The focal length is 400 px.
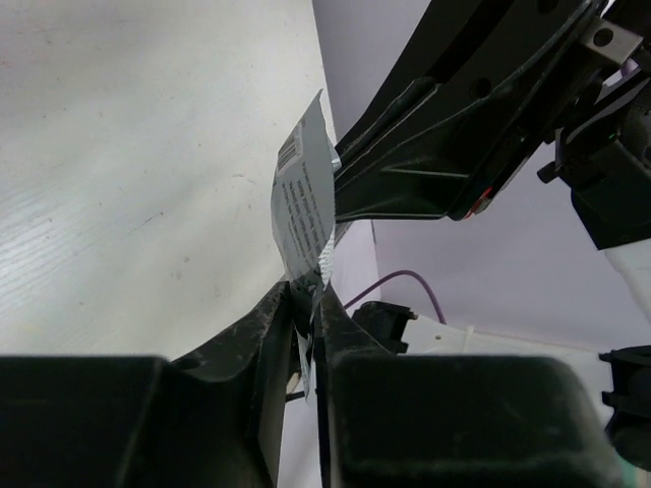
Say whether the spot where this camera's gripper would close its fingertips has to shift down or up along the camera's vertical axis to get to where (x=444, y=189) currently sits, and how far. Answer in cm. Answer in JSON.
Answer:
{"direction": "up", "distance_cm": 4.4}

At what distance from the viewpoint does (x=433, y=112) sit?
148mm

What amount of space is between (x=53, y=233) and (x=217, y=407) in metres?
0.247

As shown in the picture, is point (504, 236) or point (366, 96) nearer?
point (366, 96)

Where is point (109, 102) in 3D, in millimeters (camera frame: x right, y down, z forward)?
(-142, -99, 269)

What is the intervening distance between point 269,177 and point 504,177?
0.988 ft

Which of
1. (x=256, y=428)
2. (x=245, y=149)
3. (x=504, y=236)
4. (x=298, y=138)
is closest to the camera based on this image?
(x=256, y=428)

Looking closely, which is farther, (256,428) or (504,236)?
(504,236)

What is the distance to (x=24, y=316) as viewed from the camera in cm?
23.3

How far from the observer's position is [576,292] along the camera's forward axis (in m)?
0.635

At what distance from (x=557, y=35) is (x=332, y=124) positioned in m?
0.455

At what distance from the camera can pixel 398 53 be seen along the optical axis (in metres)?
0.545

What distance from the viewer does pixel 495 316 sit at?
2.402ft

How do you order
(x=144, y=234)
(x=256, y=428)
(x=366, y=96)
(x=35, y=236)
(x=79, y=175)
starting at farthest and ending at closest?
(x=366, y=96)
(x=144, y=234)
(x=79, y=175)
(x=35, y=236)
(x=256, y=428)

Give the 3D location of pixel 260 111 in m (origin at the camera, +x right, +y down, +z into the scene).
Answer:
(-0.061, -0.145, 0.423)

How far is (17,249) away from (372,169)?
21.0 centimetres

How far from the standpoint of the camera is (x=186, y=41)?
32.4 centimetres

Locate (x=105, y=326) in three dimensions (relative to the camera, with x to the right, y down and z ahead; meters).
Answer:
(-0.151, 0.056, 0.281)

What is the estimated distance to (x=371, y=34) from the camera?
54.5 centimetres

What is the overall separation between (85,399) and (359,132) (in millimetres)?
138

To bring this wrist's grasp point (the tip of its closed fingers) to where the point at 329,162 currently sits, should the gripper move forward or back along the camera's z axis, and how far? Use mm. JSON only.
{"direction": "back", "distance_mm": 35}

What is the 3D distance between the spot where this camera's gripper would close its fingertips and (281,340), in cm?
3.3

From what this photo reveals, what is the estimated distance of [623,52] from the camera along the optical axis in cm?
14.1

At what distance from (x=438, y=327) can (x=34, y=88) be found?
0.404 meters

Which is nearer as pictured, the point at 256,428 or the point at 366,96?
the point at 256,428

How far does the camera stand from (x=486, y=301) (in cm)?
72.2

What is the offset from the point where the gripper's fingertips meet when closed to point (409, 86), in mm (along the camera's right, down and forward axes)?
(40, -78, 3)
